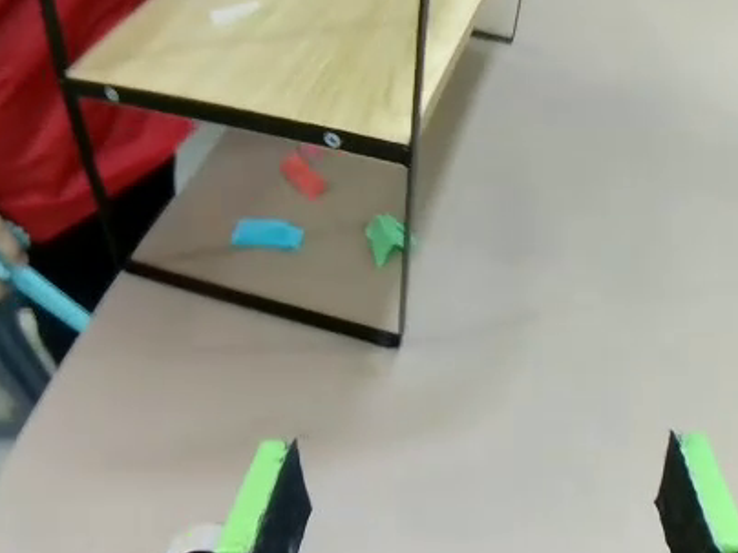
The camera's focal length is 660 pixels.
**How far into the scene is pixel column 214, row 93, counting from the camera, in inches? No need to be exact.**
12 inches or so.

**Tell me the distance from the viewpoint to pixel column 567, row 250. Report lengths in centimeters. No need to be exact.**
About 47 centimeters from the camera.

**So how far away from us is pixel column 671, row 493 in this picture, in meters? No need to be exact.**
Looks like 0.12 meters.

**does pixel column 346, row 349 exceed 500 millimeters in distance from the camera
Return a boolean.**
False

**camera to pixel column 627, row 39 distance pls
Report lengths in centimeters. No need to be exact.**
67 centimeters from the camera.

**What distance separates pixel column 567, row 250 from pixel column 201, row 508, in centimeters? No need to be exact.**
31 centimeters or so.

